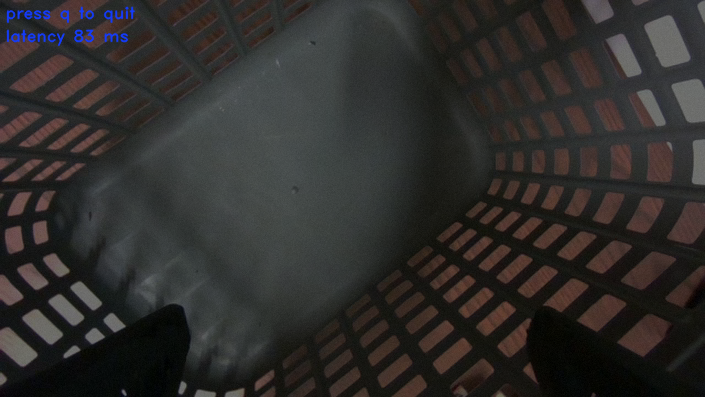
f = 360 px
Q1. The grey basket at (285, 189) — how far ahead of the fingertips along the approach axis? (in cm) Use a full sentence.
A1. Along the gripper's pointing direction, the grey basket at (285, 189) lies ahead of the fingertips by 23.6 centimeters.

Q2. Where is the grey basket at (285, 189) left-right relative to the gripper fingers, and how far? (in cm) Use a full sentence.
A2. Measured sideways from the fingers, the position of the grey basket at (285, 189) is 6.5 centimeters to the left.

